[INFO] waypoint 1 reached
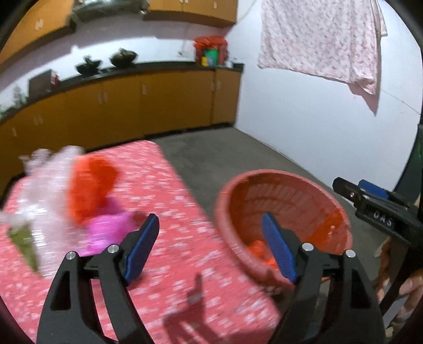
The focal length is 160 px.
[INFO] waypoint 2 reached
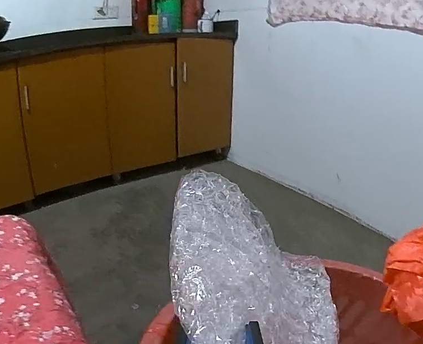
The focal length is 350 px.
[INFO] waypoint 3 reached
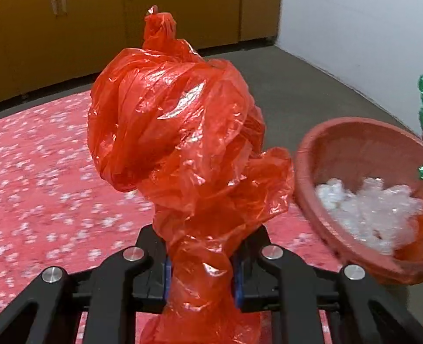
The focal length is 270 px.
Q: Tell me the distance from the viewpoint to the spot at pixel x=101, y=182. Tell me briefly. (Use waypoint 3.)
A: 11.5 inches, roughly.
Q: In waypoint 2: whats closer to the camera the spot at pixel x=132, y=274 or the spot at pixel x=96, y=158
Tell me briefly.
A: The spot at pixel x=132, y=274, I think.
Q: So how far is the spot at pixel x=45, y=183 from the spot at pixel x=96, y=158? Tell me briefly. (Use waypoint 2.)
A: It comes to 11.0 inches.
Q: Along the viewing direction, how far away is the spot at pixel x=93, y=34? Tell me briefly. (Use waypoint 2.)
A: It's roughly 76.4 inches from the lens.
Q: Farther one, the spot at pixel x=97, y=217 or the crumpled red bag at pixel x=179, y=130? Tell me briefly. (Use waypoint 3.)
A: The spot at pixel x=97, y=217.
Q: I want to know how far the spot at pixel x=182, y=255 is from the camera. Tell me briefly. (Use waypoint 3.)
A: 3.3 inches from the camera.
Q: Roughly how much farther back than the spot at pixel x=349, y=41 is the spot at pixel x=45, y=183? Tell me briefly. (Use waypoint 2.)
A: My estimate is 8.5 inches.
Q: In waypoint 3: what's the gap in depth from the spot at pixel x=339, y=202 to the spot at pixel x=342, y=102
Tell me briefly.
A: Roughly 38.0 inches.
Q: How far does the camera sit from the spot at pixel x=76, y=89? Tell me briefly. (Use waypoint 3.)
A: I'd say 56.4 inches.
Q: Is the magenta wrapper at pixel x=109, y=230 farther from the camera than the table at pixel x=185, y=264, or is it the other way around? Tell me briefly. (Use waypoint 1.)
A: The table sits farther back.
